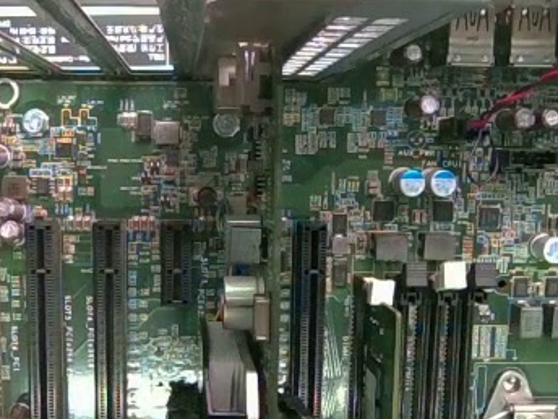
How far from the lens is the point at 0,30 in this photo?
12.2 cm

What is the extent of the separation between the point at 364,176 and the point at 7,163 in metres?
0.110

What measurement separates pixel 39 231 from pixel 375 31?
12.2 centimetres

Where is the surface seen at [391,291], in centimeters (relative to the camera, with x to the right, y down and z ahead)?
(3.2, 2.3, 18.7)

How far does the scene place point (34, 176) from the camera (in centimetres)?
18.9

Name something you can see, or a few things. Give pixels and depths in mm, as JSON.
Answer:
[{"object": "motherboard", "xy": [140, 187], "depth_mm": 194}]

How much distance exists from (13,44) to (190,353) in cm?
10.8

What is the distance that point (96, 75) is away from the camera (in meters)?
0.187

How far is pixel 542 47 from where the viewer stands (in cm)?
19.1

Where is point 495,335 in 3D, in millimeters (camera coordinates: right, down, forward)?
(68, 40, 212)

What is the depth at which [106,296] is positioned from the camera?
0.195m

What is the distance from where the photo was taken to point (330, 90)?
19.9 cm

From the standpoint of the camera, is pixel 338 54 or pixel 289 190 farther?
pixel 289 190

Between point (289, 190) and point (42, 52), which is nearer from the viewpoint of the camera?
point (42, 52)

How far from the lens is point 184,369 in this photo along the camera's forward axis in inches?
7.86

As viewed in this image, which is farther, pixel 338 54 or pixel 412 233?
pixel 412 233

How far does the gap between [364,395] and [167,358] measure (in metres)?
0.063

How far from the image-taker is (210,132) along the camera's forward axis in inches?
7.70
